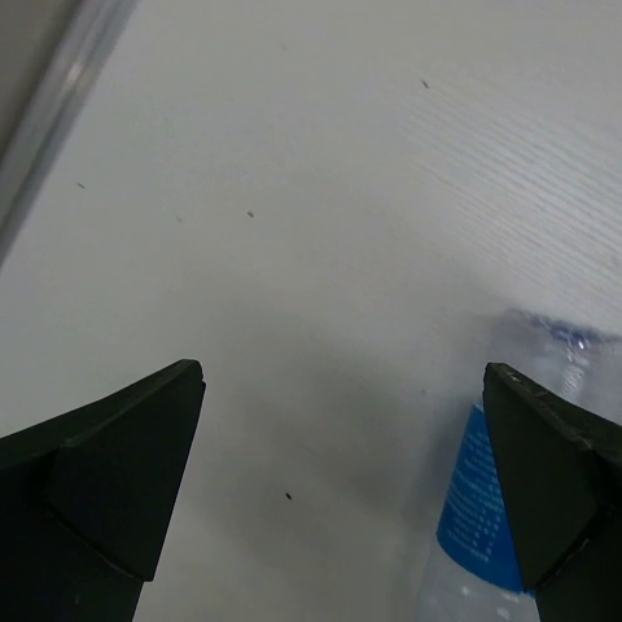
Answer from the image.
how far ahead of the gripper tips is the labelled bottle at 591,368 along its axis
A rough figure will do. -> 3 centimetres
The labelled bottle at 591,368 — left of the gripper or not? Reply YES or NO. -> NO
